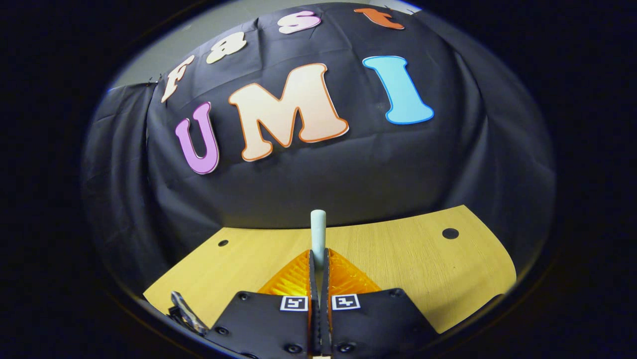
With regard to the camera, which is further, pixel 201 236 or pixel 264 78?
pixel 201 236

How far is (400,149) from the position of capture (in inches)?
15.61

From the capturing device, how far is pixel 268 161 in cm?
48.0

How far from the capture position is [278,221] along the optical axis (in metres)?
0.557

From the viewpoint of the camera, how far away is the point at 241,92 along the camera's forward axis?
0.425 m

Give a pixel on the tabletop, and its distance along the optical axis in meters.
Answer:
[450,233], 0.295 meters

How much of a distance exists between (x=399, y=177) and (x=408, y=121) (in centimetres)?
18.7

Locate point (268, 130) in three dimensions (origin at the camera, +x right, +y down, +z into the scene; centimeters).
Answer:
(-15.3, -18.3, 44.5)

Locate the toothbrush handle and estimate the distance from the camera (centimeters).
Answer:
(318, 230), 12.9 centimeters

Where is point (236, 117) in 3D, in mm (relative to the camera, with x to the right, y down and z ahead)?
(-285, -260, 452)

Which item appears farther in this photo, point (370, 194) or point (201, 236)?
point (201, 236)

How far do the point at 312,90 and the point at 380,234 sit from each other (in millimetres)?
510

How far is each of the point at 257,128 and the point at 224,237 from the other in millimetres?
510

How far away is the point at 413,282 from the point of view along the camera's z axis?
0.211 metres

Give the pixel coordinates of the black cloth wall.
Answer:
(318,179)

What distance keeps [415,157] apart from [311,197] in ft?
1.138

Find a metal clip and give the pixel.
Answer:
[182, 306]

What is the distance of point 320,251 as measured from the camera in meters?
0.127

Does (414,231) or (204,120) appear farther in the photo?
(204,120)

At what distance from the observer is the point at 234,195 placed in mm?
562

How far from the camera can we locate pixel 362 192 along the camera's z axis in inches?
18.16
